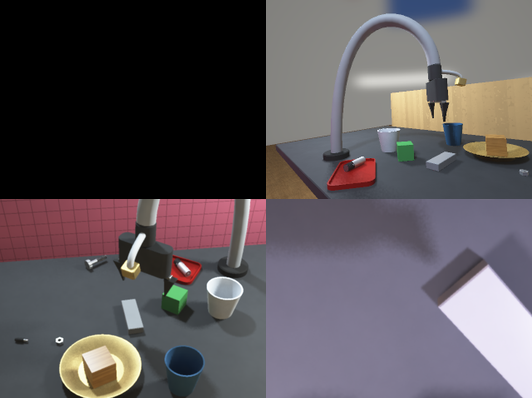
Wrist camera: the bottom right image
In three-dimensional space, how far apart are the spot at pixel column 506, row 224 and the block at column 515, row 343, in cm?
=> approx. 7.3 cm
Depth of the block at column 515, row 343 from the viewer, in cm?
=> approx. 22.3 cm
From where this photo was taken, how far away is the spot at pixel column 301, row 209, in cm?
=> approx. 23.0 cm
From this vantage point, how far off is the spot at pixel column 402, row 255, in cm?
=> approx. 23.3 cm
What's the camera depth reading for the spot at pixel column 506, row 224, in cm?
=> approx. 22.3 cm
